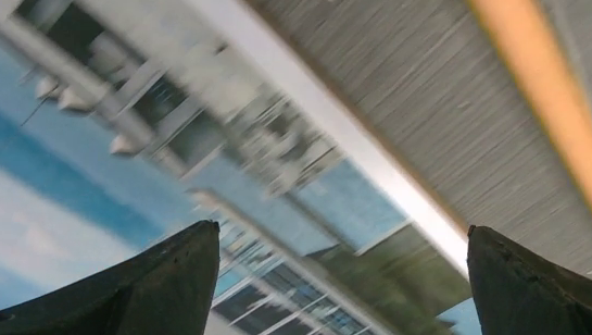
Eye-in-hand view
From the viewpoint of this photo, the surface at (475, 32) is 17.8 cm away.
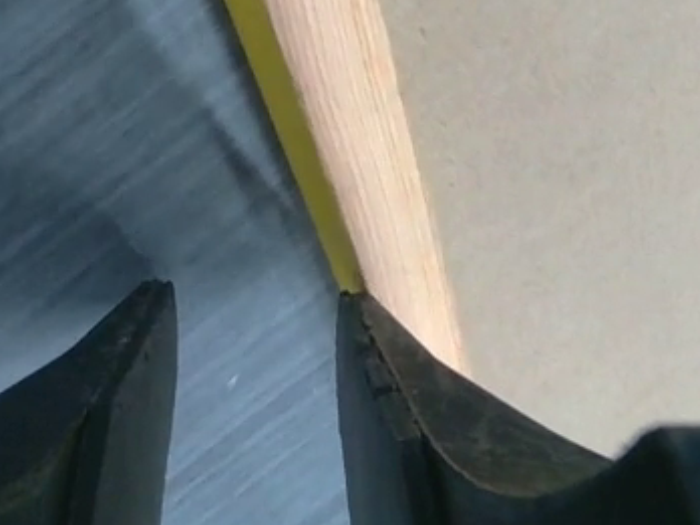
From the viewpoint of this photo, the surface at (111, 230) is 13.7 cm away.
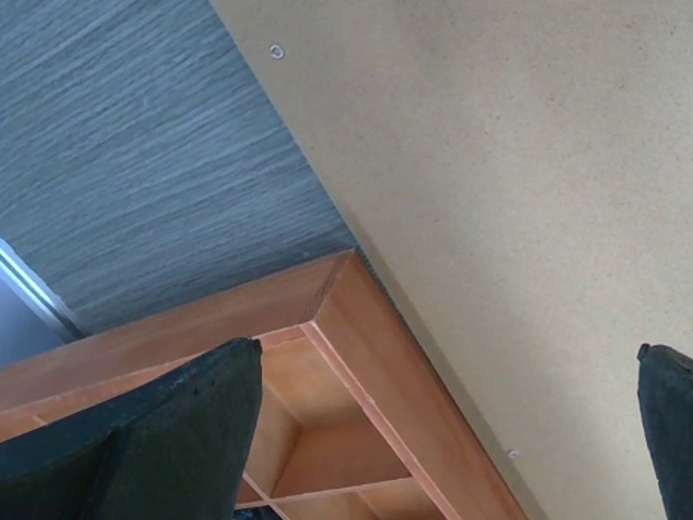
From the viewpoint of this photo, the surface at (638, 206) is 21.8 cm away.
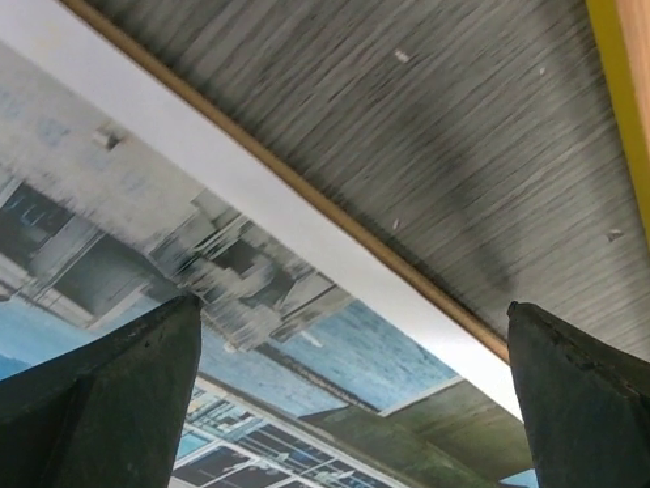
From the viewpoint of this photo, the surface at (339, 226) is 13.3 cm away.
